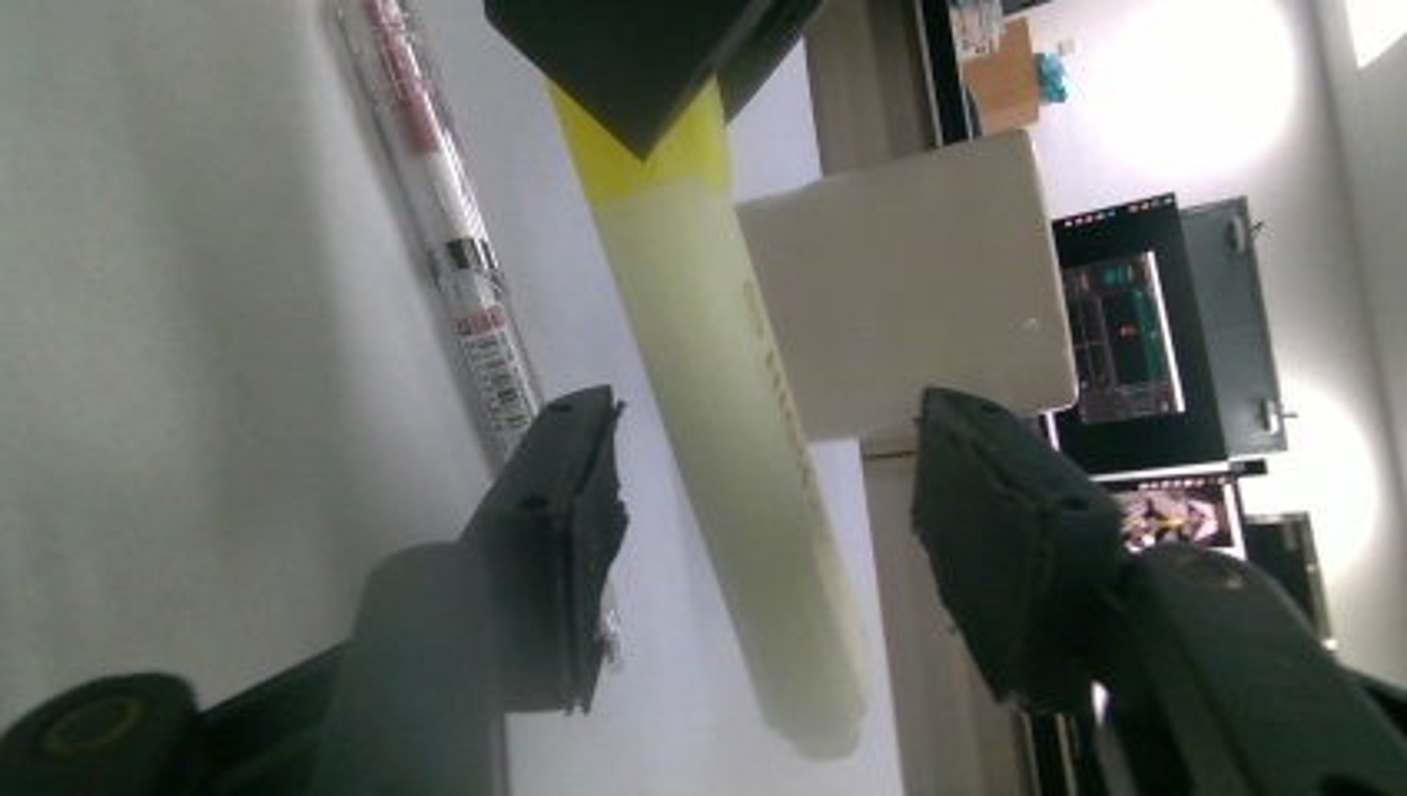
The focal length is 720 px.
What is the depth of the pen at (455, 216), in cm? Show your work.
Actual size ~ 1.0 cm
Edge pixels: (420, 230), (475, 209)
Size in the image = sqrt((475 - 420)**2 + (230 - 209)**2) = 59 px
Depth = focal length * actual size / size in the image = 720 * 1.0 / 59 = 12.2 cm
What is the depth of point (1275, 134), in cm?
268.4
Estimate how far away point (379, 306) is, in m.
0.121
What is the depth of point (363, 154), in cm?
12.3
